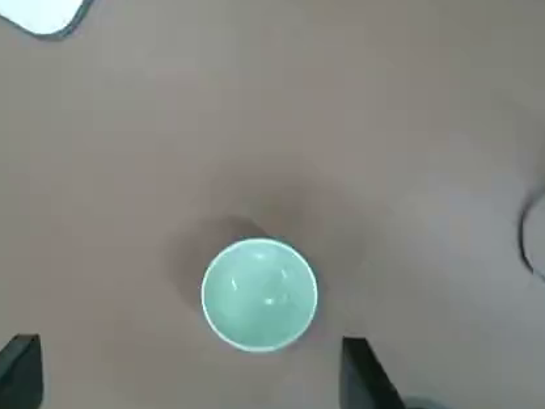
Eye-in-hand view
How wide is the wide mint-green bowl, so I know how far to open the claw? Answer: 12.2 cm
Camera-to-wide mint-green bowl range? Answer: 56.9 cm
